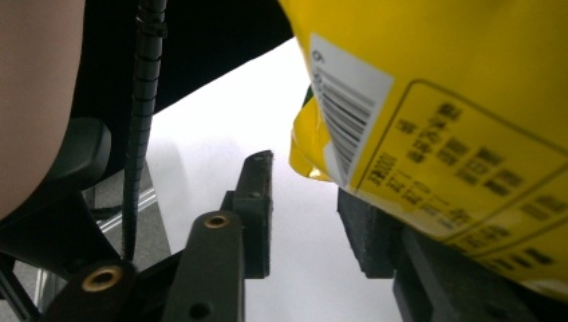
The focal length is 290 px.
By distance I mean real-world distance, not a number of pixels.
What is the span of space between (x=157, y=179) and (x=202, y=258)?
299 millimetres

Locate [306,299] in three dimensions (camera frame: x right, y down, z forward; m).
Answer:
(0.016, 0.095, 0.201)

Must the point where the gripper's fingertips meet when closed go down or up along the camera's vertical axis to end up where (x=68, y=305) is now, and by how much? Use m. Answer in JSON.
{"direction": "down", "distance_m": 0.018}

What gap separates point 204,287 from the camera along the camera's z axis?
0.055 metres

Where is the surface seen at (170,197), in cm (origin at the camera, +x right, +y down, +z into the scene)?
(-11.8, 3.8, 30.6)

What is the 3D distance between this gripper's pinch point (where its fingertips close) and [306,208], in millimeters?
139

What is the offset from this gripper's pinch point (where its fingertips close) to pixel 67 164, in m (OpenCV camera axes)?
(-0.180, -0.006, 0.117)

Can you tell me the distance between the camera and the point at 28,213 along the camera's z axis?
22.7 centimetres

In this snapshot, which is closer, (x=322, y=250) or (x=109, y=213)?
(x=322, y=250)

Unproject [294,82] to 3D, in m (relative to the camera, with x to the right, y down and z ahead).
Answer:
(0.014, -0.101, 0.369)

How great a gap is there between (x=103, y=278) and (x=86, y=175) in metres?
0.205

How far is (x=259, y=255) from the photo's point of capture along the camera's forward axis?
0.282 feet

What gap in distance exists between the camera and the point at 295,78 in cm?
37.4

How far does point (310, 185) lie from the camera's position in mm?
261

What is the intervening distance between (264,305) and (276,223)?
6.5 cm

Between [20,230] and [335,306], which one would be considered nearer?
[335,306]

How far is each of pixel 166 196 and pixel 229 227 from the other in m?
0.263

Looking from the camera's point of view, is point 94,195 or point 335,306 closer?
point 335,306

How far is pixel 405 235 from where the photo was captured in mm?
71

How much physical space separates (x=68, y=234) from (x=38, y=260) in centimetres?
3.1

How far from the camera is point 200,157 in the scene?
0.333 metres

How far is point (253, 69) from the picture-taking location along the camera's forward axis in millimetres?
421

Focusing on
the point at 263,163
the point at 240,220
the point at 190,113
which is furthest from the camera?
the point at 190,113

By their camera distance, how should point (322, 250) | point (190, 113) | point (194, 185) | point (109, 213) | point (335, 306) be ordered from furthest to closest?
point (109, 213), point (190, 113), point (194, 185), point (322, 250), point (335, 306)

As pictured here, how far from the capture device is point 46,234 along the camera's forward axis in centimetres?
24.2

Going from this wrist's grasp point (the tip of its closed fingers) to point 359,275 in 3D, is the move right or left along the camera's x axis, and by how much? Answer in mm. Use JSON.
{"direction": "right", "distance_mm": 44}
